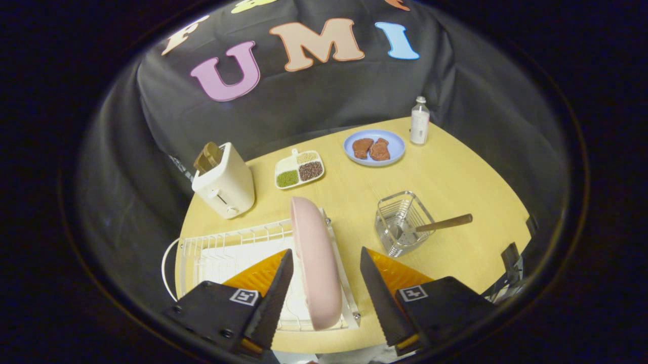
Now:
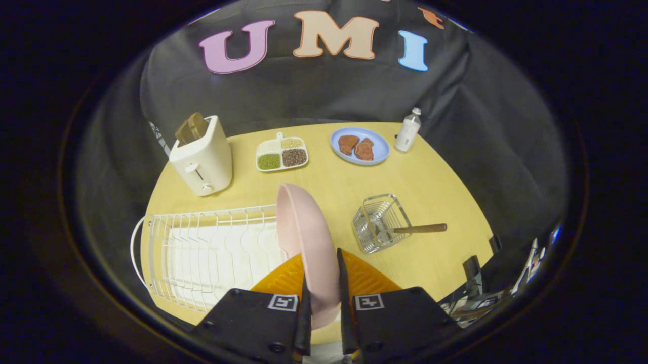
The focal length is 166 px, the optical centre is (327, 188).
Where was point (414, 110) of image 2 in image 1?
[418, 99]
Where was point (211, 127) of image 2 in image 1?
[226, 153]
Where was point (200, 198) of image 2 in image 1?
[228, 221]
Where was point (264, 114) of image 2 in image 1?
[277, 133]
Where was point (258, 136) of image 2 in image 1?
[275, 156]
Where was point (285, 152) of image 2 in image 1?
[301, 167]
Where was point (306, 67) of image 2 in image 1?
[303, 80]
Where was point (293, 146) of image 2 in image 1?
[308, 160]
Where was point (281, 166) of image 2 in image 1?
[299, 181]
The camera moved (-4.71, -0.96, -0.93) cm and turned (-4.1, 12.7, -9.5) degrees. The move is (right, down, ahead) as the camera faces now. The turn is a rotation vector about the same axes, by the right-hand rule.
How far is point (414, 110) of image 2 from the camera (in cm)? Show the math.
Same point in image 1: (418, 99)
Lens distortion: too large to triangulate
Estimated depth ~ 46.5 cm
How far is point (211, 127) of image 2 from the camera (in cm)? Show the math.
Same point in image 1: (226, 153)
Lens distortion: too large to triangulate
Estimated depth ~ 35.3 cm
